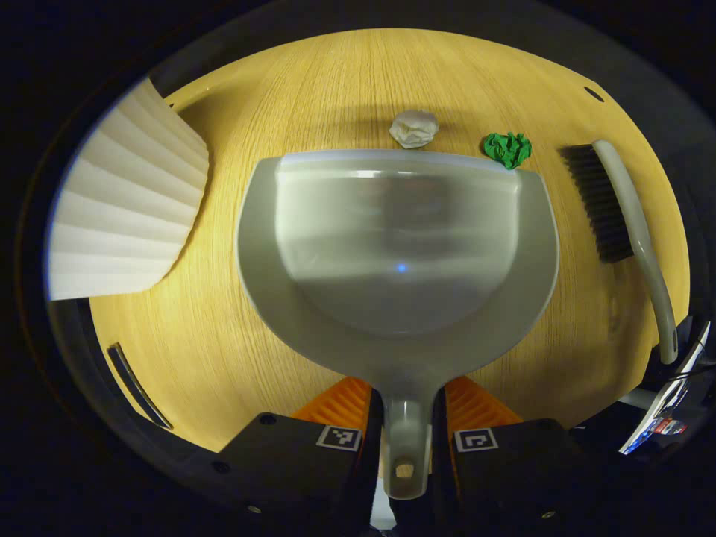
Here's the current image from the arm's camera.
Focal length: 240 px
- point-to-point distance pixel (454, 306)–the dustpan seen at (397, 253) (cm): 6.0
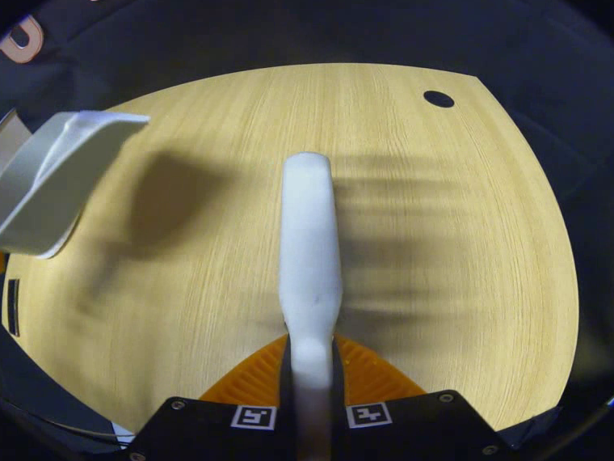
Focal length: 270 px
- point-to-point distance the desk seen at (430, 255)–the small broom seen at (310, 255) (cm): 11.0
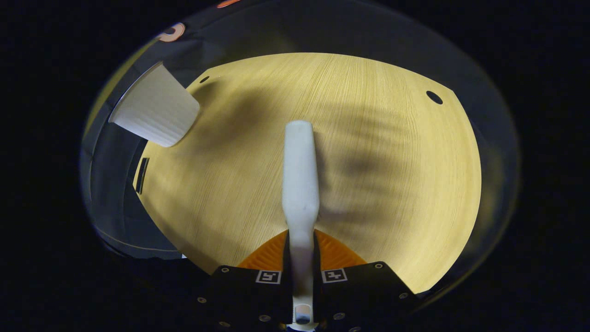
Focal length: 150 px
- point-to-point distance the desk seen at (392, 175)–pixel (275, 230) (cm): 16.7
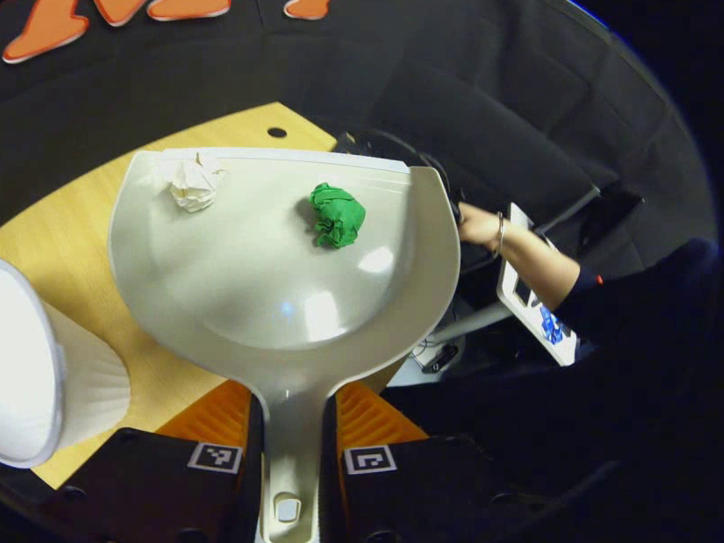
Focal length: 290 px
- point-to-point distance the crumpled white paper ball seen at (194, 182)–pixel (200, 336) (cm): 10.2
